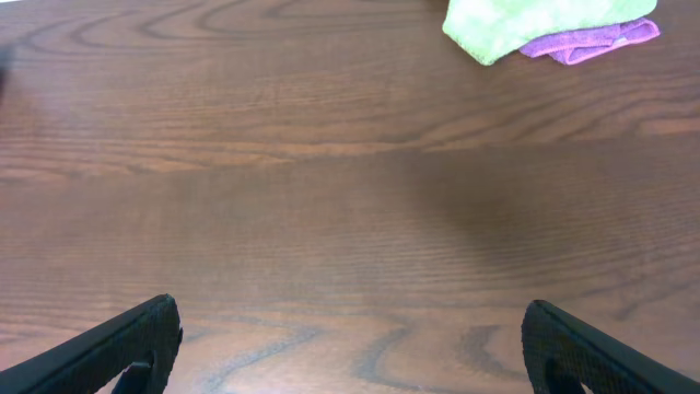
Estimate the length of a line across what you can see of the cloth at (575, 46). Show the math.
True span ≈ 14.8 cm
Edges: (528, 55), (659, 31)
Span in the image = sqrt((659 - 528)^2 + (55 - 31)^2) = 133 px
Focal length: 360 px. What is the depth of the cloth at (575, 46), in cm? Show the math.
Depth = focal length * true span / span in the image = 360 * 14.8 / 133 = 40.1 cm
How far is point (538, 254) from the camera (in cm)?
32.8
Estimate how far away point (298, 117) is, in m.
0.423
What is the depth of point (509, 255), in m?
0.331
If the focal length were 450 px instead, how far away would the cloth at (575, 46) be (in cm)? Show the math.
Depth = focal length * true span / span in the image = 450 * 14.8 / 133 = 50.1 cm
